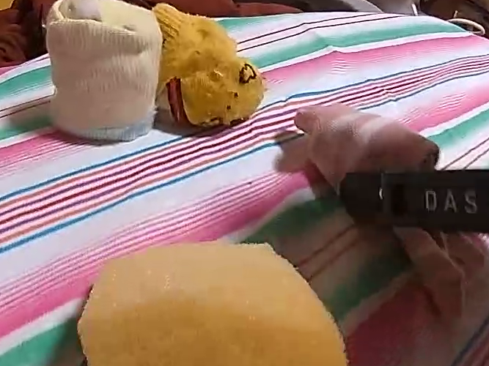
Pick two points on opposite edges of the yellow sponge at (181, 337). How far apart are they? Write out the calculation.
True size ≈ 5.8 cm
Edge pixels: (84, 351), (330, 316)
Size in pixels = √((330 − 84)² + (351 − 316)²) = 248 px
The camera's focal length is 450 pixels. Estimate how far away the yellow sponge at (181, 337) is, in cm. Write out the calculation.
Depth = focal length × true size / size in pixels = 450 × 5.8 / 248 = 10.5 cm
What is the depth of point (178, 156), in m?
0.226
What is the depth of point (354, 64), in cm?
33.8
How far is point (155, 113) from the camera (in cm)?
24.5
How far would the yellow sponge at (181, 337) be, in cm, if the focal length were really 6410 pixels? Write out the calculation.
Depth = focal length × true size / size in pixels = 6410 × 5.8 / 248 = 149.9 cm
